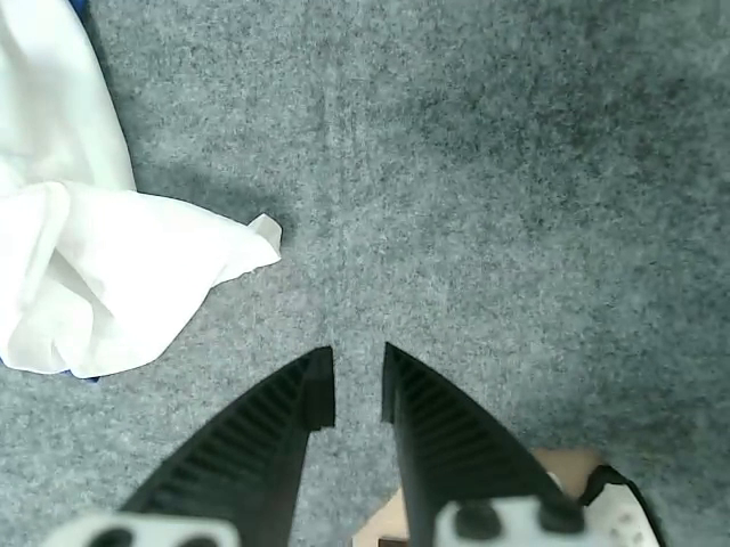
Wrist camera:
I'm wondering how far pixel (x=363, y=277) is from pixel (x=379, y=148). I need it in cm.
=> Around 5.4cm, point to point.
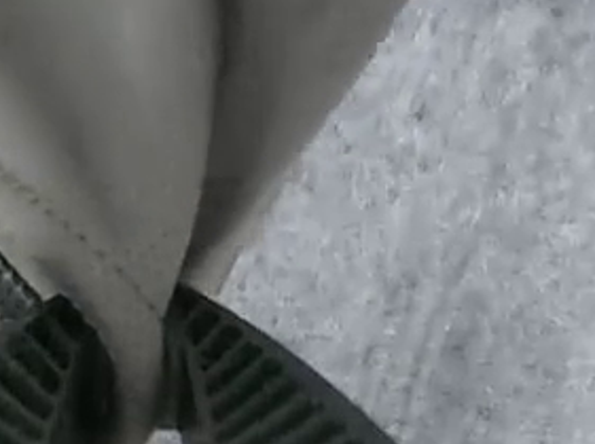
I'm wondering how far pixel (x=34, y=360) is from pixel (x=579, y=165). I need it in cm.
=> Around 15.4cm, point to point.
